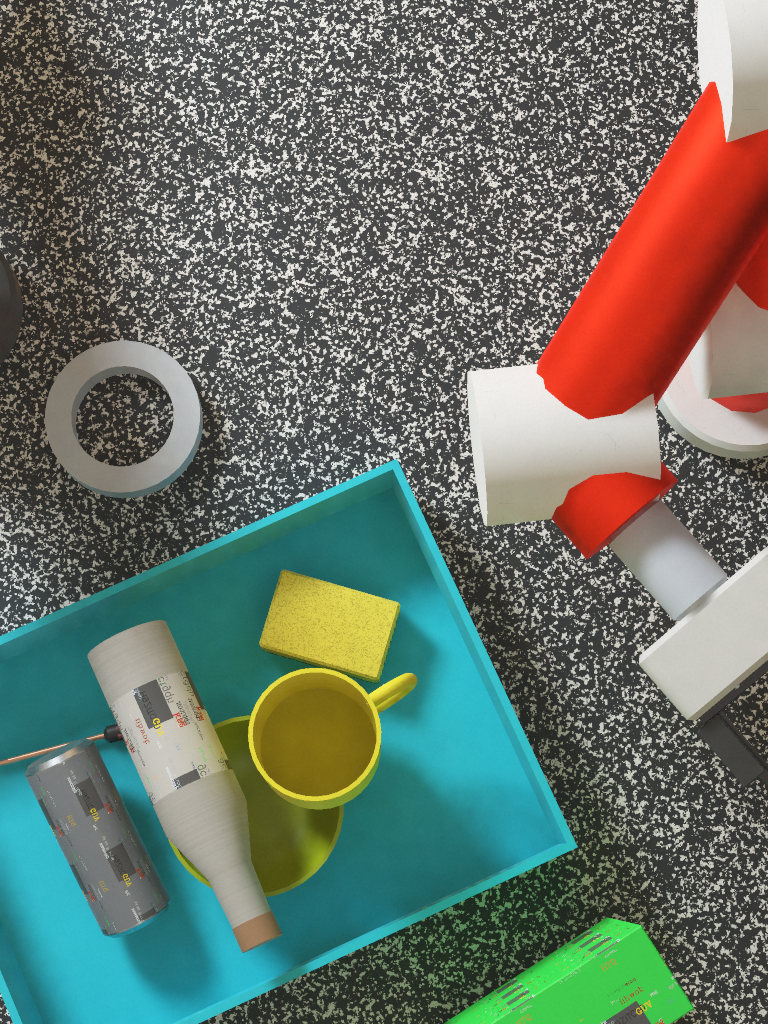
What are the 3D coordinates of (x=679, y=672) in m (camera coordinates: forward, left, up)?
(1.325, -0.189, -0.103)

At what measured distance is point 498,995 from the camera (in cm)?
142.6

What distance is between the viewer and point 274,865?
1.483m

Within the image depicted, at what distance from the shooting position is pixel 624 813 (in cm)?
150.4

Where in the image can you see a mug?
[320, 735]

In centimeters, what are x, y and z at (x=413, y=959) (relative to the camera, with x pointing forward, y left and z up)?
(148.7, -2.1, -32.2)

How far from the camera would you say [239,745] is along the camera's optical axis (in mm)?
1495

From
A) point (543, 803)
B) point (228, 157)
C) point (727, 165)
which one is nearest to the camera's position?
point (727, 165)

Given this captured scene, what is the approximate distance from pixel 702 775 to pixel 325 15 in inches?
25.55

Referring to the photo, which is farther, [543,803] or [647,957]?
[543,803]

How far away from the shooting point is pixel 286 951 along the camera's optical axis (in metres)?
1.485

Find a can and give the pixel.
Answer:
[98,838]

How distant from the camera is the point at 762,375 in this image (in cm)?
136.9

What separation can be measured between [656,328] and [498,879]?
0.403m

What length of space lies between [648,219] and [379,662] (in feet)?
1.301

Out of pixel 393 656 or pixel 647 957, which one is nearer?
pixel 647 957

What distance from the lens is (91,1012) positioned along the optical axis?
1.478 metres

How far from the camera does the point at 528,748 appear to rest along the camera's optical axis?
1.437 meters

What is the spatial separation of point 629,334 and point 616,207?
323 mm
